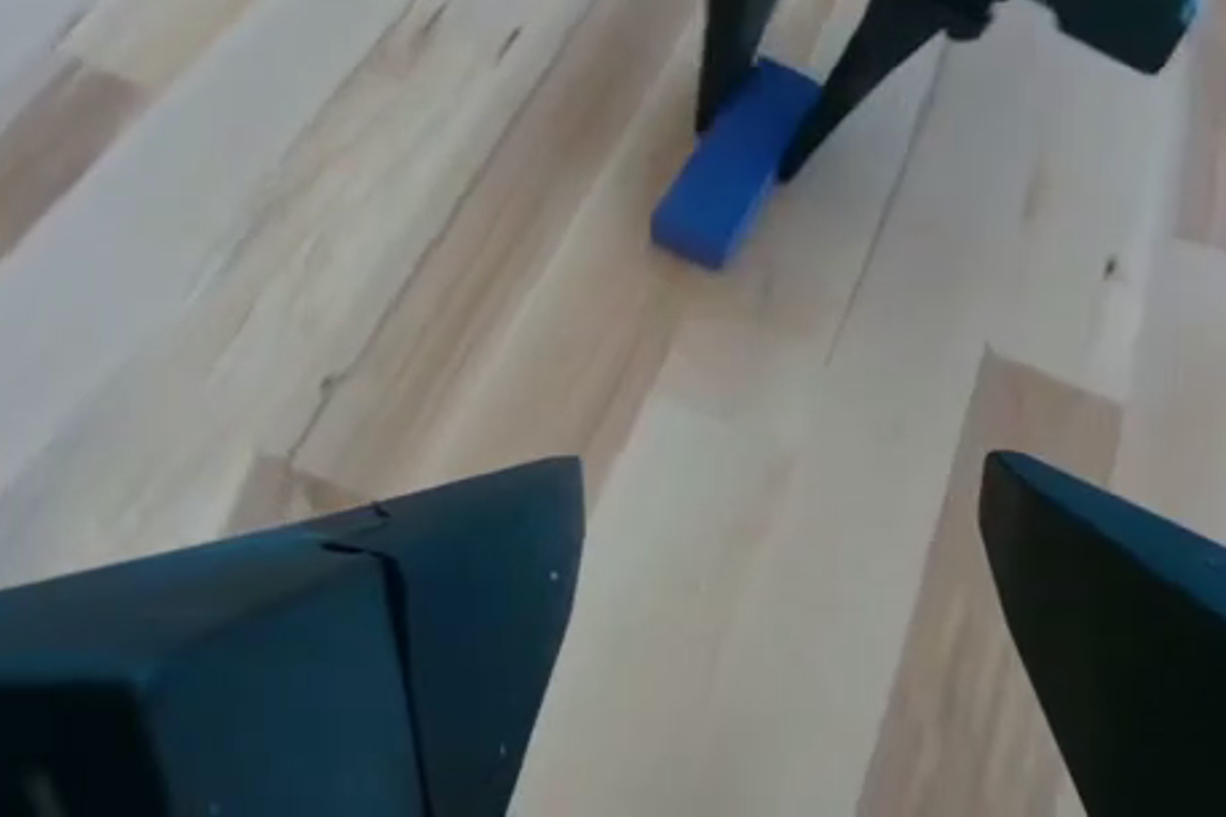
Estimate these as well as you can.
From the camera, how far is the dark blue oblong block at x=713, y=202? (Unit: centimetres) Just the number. 26.0
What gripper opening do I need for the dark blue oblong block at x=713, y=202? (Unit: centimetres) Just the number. 2.6
